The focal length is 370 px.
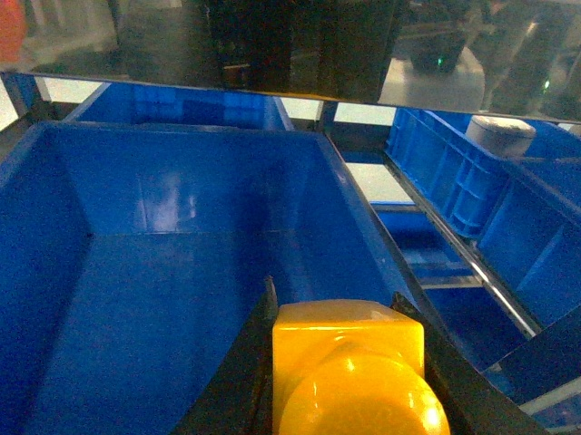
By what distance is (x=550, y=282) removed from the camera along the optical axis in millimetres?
516

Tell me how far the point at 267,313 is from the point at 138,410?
1.190 ft

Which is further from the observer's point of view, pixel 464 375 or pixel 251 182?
pixel 251 182

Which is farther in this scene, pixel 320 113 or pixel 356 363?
pixel 320 113

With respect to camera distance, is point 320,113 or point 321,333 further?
point 320,113

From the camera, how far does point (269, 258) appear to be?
547mm

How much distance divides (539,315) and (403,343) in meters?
0.589

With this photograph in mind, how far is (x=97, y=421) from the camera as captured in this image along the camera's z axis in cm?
35.3

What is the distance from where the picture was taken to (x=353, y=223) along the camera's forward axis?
37.3cm

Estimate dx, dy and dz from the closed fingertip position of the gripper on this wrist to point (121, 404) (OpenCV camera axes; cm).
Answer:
(-18.7, 15.9, 26.6)

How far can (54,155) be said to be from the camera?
0.441m

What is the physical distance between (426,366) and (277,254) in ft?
1.603

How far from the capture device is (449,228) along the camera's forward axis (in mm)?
754

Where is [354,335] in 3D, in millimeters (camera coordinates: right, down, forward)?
(11, 22, 73)

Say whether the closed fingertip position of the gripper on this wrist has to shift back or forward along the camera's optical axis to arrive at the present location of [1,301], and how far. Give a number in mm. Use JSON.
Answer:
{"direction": "forward", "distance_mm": 218}

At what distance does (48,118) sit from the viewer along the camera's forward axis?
816 millimetres

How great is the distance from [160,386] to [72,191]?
10.97 inches

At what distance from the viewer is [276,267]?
537mm

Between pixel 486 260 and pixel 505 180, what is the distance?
5.91 inches

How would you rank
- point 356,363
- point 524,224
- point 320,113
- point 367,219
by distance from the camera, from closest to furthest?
point 356,363
point 367,219
point 524,224
point 320,113

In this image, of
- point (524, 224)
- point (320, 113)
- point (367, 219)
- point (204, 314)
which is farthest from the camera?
point (320, 113)

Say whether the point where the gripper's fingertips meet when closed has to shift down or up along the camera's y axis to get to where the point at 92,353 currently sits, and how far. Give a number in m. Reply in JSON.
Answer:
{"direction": "down", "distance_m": 0.119}

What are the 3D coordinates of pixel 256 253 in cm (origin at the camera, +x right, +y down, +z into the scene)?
(-6.3, 4.2, 55.2)

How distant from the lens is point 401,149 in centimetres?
92.7

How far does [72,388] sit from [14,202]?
0.195 metres

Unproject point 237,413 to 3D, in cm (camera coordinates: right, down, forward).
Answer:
(-1.0, 3.2, 6.1)

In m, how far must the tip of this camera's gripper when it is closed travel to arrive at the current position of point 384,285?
0.218
